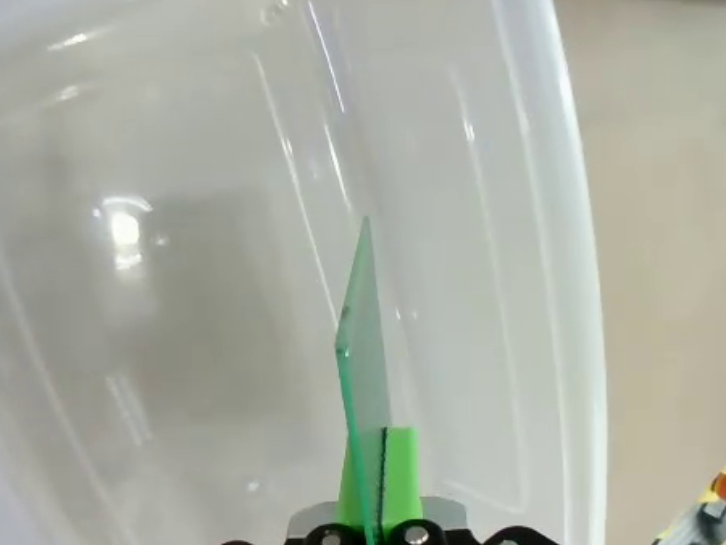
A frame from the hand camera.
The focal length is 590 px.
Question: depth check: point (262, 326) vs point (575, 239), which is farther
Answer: Point (262, 326)

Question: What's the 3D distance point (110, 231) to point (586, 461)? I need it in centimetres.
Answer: Approx. 19.3 centimeters

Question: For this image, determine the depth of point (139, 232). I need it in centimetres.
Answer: Approx. 20.3 centimeters

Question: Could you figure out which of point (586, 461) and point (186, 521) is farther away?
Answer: Point (186, 521)

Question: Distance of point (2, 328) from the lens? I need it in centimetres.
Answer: Approx. 18.2 centimeters

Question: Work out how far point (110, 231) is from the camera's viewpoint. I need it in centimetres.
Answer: Approx. 19.7 centimeters

